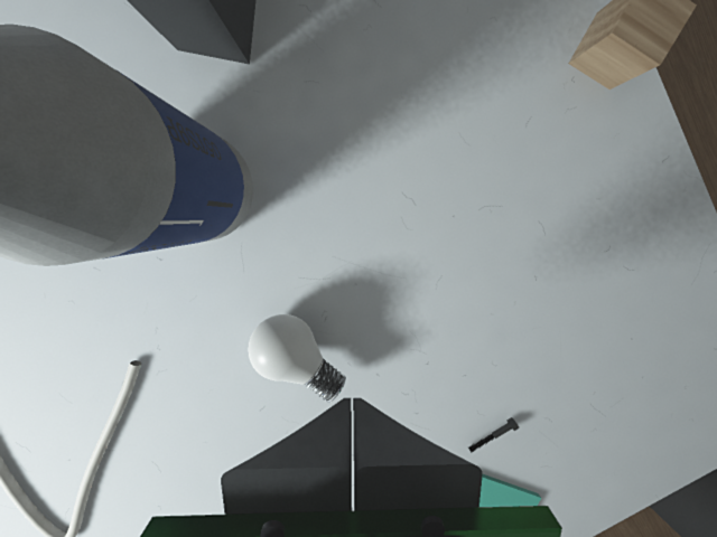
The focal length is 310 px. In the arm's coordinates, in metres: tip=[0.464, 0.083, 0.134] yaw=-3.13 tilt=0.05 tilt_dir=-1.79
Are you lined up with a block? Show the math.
Block: pixel (630, 38)
Spot straight below the gripper: (350, 344)
Offset right in the picture ≈ 0.123 m
Offset up in the picture ≈ 0.150 m
Picture right, in the arm's axes = (cos(yaw), sin(yaw)) = (cos(-3.13), sin(-3.13)) = (-1.000, -0.012)
Picture up, in the arm's axes = (-sin(yaw), cos(yaw)) = (0.012, -1.000)
Move = offset right × picture right + offset up × picture up = 0.123 × (-1.000, -0.012) + 0.150 × (0.012, -1.000) = (-0.121, -0.151) m
Goal = tip + move = (0.464, 0.083) + (-0.121, -0.151) = (0.343, -0.068) m
Distance to move = √((-0.121)² + (-0.151)²) = 0.193 m
Lined up (within 0.02 m)? 0.193 ≥ 0.02, so no
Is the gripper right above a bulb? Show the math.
Bulb: pixel (292, 356)
Spot straight below the gripper: (350, 344)
Offset right in the picture ≈ -0.028 m
Offset up in the picture ≈ 0.008 m (as if seen from straight overhead; perspective puts the point's pixel below the landing spot)
Picture right, in the arm's axes = (cos(yaw), sin(yaw)) = (cos(-3.13), sin(-3.13)) = (-1.000, -0.012)
Picture up, in the arm's axes = (-sin(yaw), cos(yaw)) = (0.012, -1.000)
Move = offset right × picture right + offset up × picture up = -0.028 × (-1.000, -0.012) + 0.008 × (0.012, -1.000) = (0.028, -0.008) m
Goal = tip + move = (0.464, 0.083) + (0.028, -0.008) = (0.492, 0.075) m
Distance to move = √(0.028² + (-0.008)²) = 0.029 m
Lined up (within 0.02 m)? 0.029 ≥ 0.02, so no
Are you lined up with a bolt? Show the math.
Bolt: pixel (495, 434)
Spot straight below the gripper: (350, 344)
Offset right in the picture ≈ 0.087 m
Offset up in the picture ≈ -0.058 m
Picture right, in the arm's axes = (cos(yaw), sin(yaw)) = (cos(-3.13), sin(-3.13)) = (-1.000, -0.012)
Picture up, in the arm's axes = (-sin(yaw), cos(yaw)) = (0.012, -1.000)
Move = offset right × picture right + offset up × picture up = 0.087 × (-1.000, -0.012) + (-0.058) × (0.012, -1.000) = (-0.088, 0.057) m
Goal = tip + move = (0.464, 0.083) + (-0.088, 0.057) = (0.376, 0.140) m
Distance to move = √((-0.088)² + 0.057²) = 0.105 m
Lined up (within 0.02 m)? 0.105 ≥ 0.02, so no
